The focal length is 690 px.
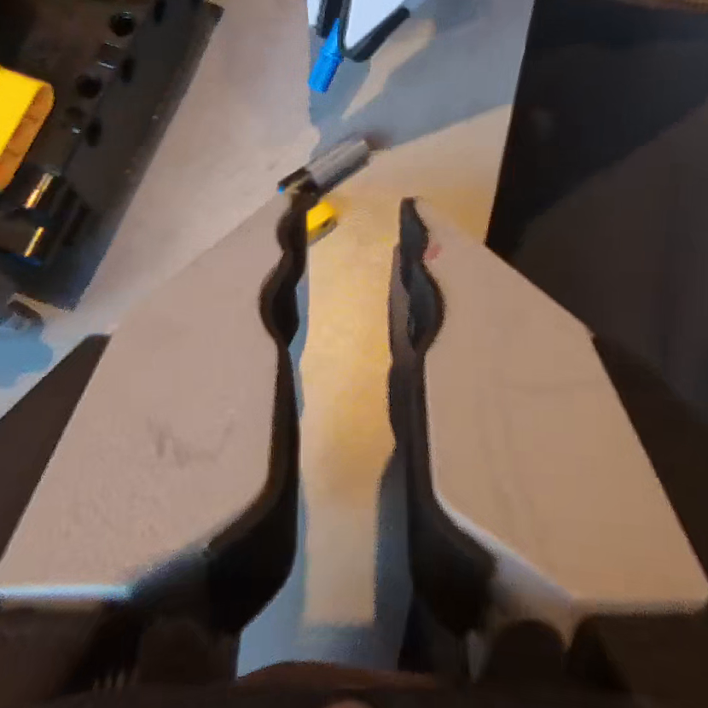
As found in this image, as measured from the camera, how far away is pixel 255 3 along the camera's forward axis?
17.5 centimetres

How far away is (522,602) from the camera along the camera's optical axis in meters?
0.070

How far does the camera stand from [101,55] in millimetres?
137

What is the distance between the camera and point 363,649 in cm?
14.9

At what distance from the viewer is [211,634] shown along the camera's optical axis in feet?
0.251

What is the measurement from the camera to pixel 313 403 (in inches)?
6.20

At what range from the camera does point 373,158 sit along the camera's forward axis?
16.8 centimetres

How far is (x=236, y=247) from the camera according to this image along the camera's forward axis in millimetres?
112

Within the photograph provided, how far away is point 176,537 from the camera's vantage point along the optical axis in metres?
0.071

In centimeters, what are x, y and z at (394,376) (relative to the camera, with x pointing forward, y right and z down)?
(15.9, 0.9, 0.4)
